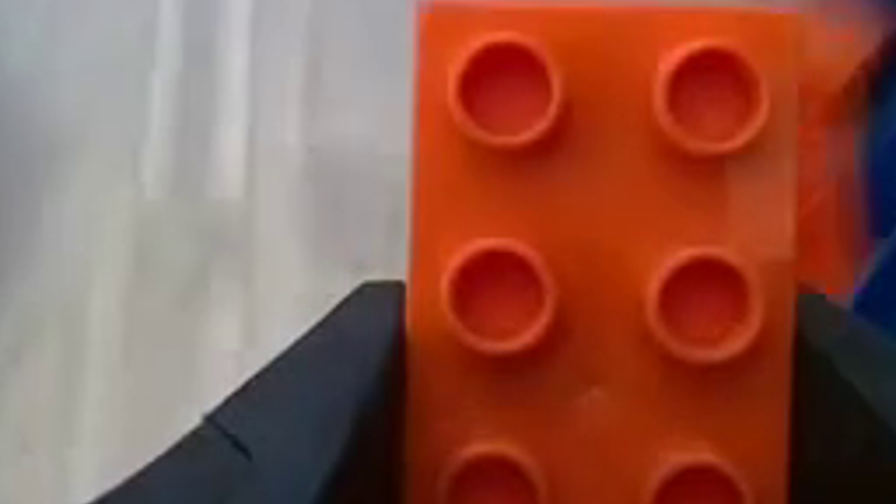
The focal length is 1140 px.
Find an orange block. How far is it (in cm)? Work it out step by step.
Location: (610, 110)
Edges: (408, 380), (789, 392)
Span in the image = sqrt((789 - 408)**2 + (392 - 380)**2) = 381 px
Real span ~ 3.0 cm
Depth = focal length * real span / span in the image = 1140 * 3.0 / 381 = 9.0 cm
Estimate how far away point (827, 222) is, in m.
0.216
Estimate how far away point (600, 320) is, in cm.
8.8
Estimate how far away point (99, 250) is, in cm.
28.3
